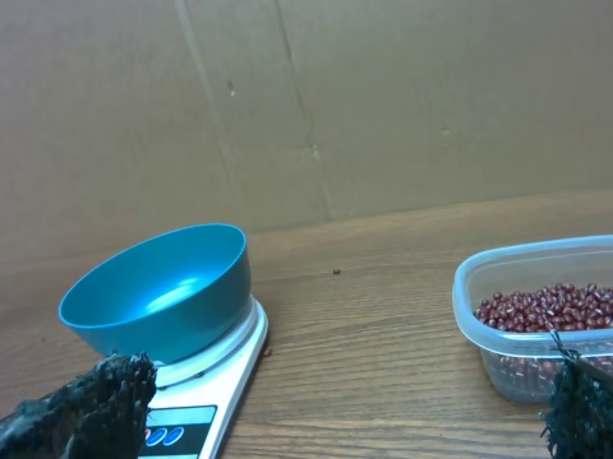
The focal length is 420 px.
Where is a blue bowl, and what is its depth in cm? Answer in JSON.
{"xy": [188, 262], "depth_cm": 45.7}
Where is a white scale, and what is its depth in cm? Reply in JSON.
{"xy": [202, 383], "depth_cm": 34.6}
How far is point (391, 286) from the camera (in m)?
0.460
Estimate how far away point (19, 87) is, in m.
0.647
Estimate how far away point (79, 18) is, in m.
0.589
